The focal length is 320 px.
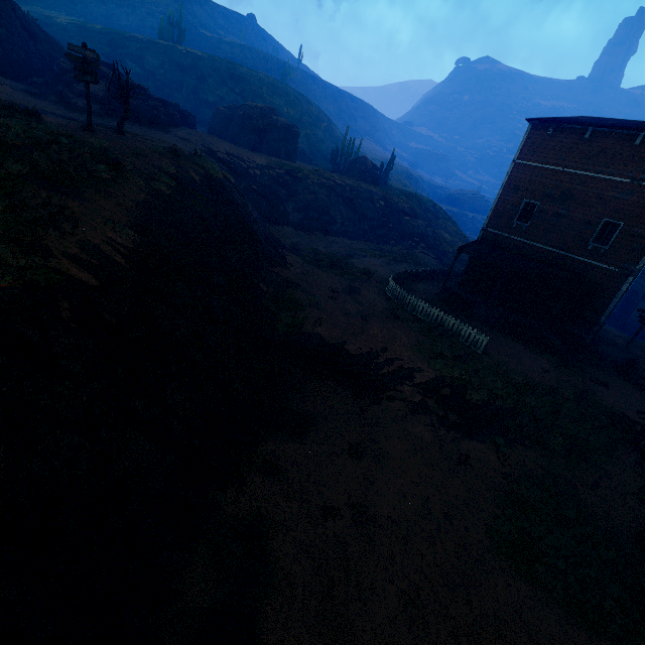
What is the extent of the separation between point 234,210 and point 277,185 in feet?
52.7

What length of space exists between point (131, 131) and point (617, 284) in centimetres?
3081

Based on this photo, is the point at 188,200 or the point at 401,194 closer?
the point at 188,200

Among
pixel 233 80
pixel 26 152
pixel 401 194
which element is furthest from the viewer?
pixel 233 80

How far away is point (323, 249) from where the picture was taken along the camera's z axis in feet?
90.5

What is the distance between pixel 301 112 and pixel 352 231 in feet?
130

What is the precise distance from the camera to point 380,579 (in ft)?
25.9

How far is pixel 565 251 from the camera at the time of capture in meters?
18.0

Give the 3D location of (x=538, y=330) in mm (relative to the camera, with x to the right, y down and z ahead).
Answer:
(12003, 420, 17906)

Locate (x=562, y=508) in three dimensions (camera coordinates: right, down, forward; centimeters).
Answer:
(830, 642, 1114)

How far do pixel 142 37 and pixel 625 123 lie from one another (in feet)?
231

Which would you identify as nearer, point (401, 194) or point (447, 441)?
point (447, 441)

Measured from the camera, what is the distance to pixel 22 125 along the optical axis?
454 inches

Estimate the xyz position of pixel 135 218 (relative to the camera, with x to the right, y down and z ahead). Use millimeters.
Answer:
(-6096, -3401, 10516)

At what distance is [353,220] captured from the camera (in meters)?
35.3

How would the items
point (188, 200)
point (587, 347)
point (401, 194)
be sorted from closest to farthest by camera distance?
point (188, 200) < point (587, 347) < point (401, 194)

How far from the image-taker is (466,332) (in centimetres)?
1852

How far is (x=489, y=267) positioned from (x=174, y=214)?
18632 mm

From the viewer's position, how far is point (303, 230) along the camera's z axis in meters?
31.0

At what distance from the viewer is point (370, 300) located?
762 inches

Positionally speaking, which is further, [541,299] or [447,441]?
[541,299]

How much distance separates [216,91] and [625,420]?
65332 mm

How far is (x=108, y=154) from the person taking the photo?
1294cm
